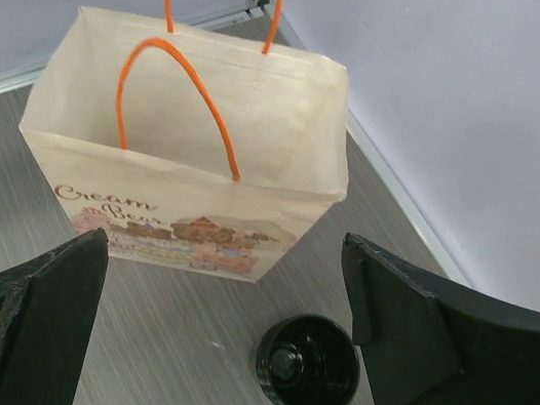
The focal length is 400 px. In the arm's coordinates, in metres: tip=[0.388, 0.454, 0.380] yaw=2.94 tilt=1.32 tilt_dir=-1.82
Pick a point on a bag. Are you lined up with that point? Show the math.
Bag: pixel (172, 206)
Spot straight below the gripper: (172, 337)
Gap right in the picture ≈ -0.016 m
Gap up in the picture ≈ 0.076 m
Picture right, in the arm's axes = (cos(yaw), sin(yaw)) = (cos(2.94), sin(2.94)) = (-0.980, 0.200)
Picture up, in the arm's axes = (-sin(yaw), cos(yaw)) = (-0.200, -0.980)
Move = gap right * picture right + gap up * picture up = -0.016 * (-0.980, 0.200) + 0.076 * (-0.200, -0.980) = (0.000, -0.078) m
New position = tip + move = (0.388, 0.454) + (0.000, -0.078) = (0.388, 0.376) m
Distance to move = sqrt(0.000^2 + (-0.078)^2) = 0.078 m
Lined up (within 0.02 m)? 0.078 >= 0.02, so no
